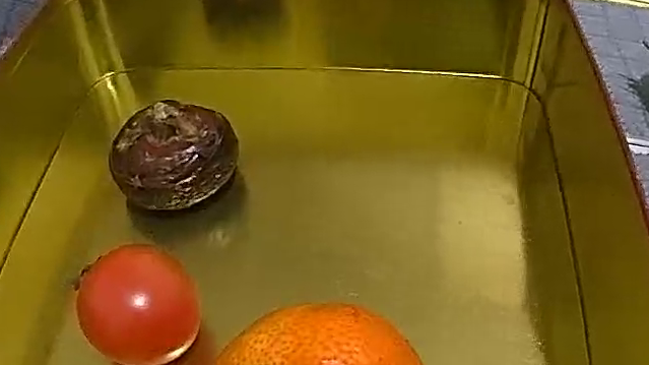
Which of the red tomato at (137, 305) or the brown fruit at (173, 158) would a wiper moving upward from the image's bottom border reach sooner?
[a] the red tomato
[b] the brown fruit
[a]
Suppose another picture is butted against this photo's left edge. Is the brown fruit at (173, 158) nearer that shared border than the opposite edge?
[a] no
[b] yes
[b]
